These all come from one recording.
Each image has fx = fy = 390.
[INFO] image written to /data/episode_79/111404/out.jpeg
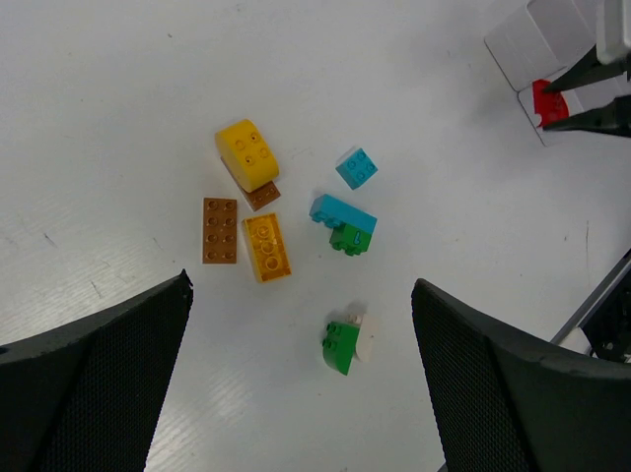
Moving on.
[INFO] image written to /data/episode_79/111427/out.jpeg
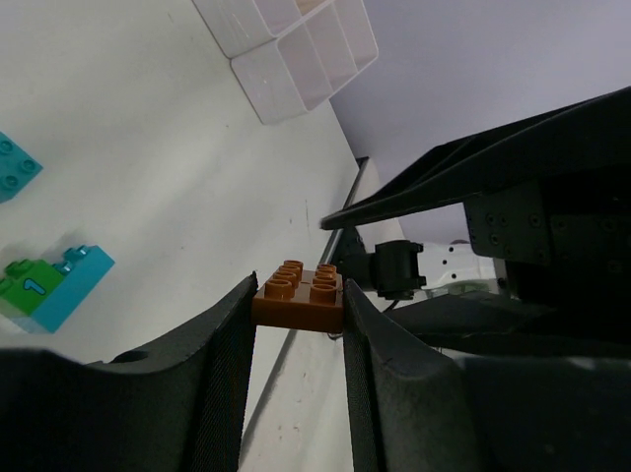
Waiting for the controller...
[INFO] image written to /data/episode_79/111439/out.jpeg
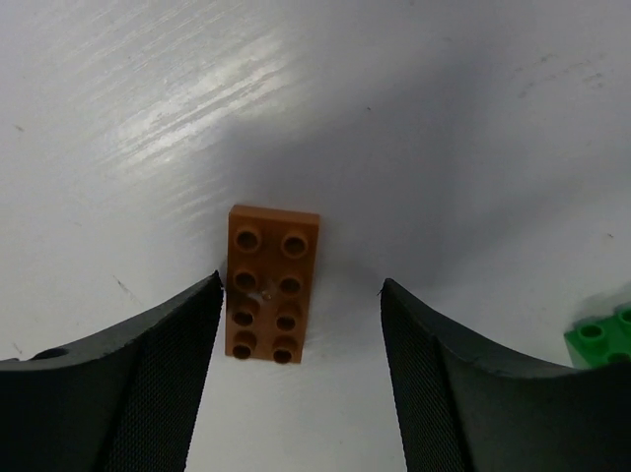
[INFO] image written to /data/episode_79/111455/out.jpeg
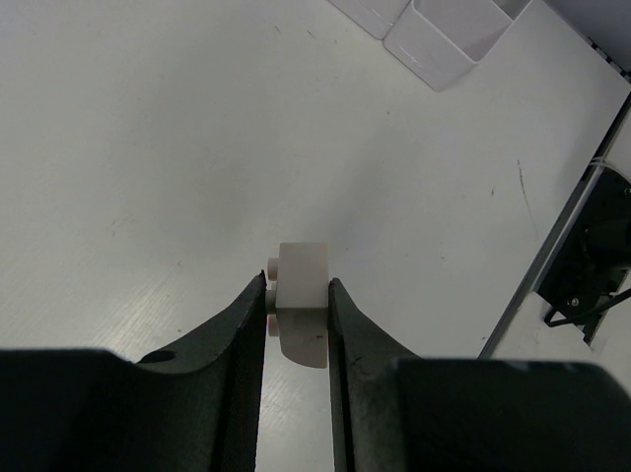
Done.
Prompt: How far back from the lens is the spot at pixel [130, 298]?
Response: 0.357 m

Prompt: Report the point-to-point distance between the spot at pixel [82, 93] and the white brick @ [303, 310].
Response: 0.355 m

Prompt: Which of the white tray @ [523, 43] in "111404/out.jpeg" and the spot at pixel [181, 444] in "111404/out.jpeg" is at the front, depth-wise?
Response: The spot at pixel [181, 444] in "111404/out.jpeg"

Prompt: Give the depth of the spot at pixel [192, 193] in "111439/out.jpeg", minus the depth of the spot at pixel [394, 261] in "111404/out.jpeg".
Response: -0.305 m

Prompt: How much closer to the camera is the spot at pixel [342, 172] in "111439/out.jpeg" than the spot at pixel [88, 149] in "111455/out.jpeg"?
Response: 0.228 m

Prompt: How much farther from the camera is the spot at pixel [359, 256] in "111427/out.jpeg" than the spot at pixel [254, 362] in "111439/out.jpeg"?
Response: 0.442 m

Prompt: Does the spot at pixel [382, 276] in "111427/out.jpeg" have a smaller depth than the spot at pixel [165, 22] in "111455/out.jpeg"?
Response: No

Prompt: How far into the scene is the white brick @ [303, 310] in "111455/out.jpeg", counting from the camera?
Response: 0.139 m

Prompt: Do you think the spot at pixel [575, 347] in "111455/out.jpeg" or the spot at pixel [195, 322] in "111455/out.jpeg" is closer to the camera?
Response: The spot at pixel [195, 322] in "111455/out.jpeg"

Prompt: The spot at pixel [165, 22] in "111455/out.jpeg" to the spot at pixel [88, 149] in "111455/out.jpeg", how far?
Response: 0.152 m

